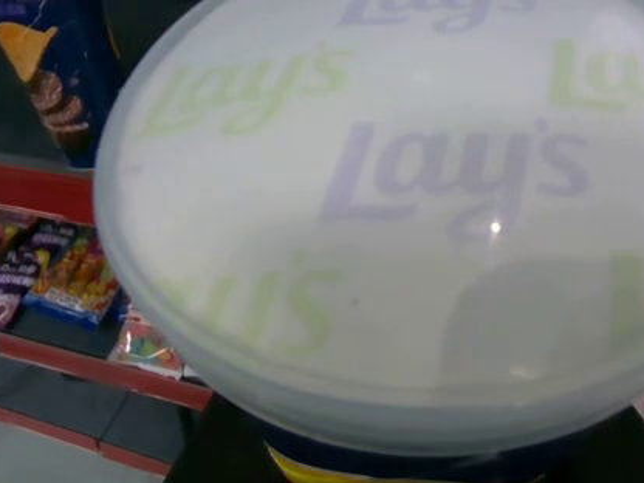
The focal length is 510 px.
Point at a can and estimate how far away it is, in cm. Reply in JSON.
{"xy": [53, 33], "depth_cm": 29.3}
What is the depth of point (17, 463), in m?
1.188
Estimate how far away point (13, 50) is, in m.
0.302
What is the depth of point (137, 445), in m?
1.120
